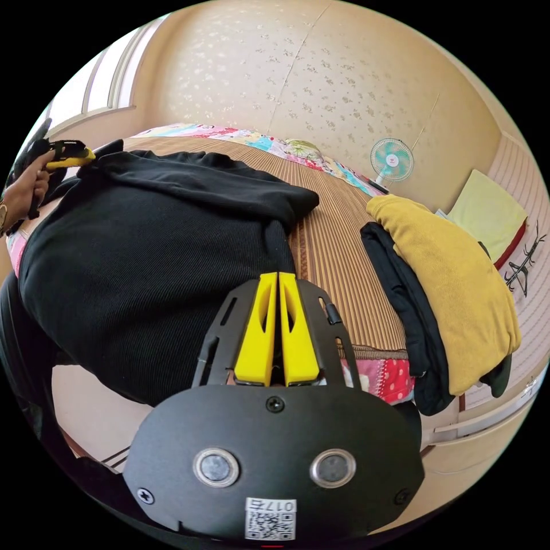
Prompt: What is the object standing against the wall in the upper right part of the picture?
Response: An electric fan

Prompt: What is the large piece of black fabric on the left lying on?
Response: A brown striped mat on the bed

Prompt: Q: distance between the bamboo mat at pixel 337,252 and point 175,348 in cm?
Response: About 33.4 centimetres apart.

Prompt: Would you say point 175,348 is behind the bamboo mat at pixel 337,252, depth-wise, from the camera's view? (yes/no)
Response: No

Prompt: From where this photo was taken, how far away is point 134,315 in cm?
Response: It's about 12.9 centimetres away.

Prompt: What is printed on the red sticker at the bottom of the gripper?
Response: The sticker is white, not red, and it has a QR code and some characters on it.

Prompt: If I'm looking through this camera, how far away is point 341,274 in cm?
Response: 28.9 centimetres, roughly.

